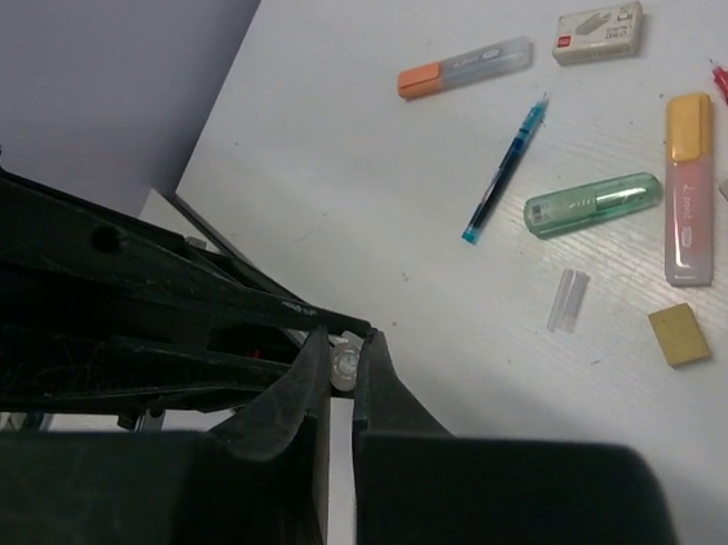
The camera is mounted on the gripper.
Check the photo: how much farther is point <235, 72> than point <547, 382>?
Approx. 29.8 cm.
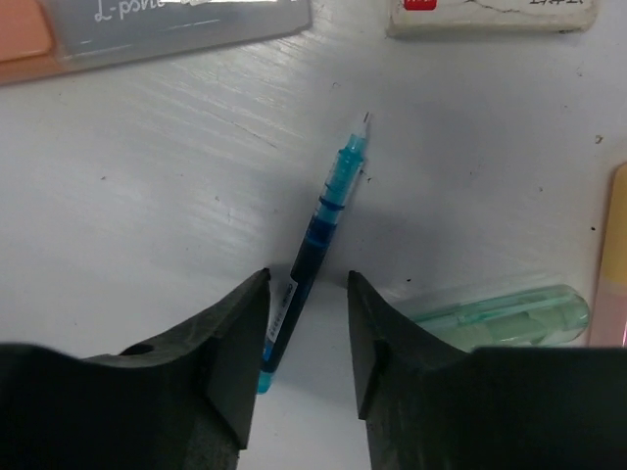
Check the photo: how much farther is point <547, 246> than point <184, 368>?
Approx. 7.6 cm.
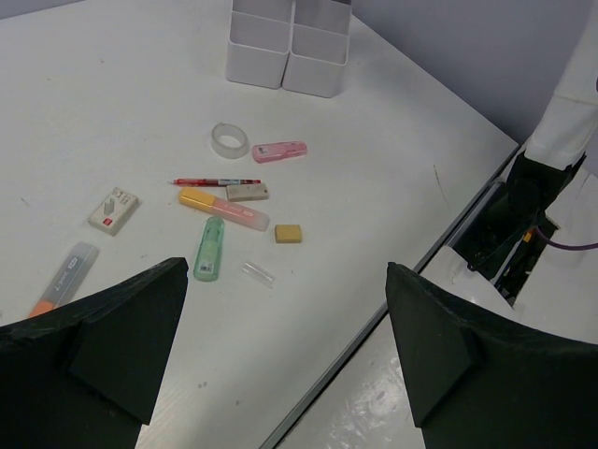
Check the photo: how much farther is point <420, 43> than point <574, 290>?
Approx. 22.0 cm.
